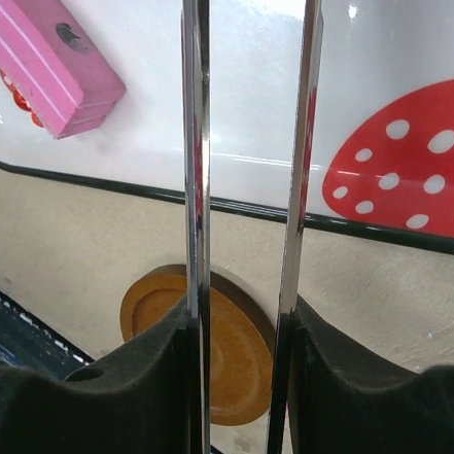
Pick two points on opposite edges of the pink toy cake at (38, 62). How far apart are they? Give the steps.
True size: about 4.1 cm
Opposite edges: (12, 83), (82, 28)
Size in pixels = sqrt((82 - 12)^2 + (83 - 28)^2) = 89 px
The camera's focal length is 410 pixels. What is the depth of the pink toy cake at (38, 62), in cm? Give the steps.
Depth = focal length * true size / size in pixels = 410 * 4.1 / 89 = 18.9 cm
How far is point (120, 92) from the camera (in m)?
0.194
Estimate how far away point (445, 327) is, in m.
0.180
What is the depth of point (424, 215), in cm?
15.3
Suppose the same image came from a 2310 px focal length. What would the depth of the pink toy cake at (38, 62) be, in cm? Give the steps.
Depth = focal length * true size / size in pixels = 2310 * 4.1 / 89 = 106.4 cm
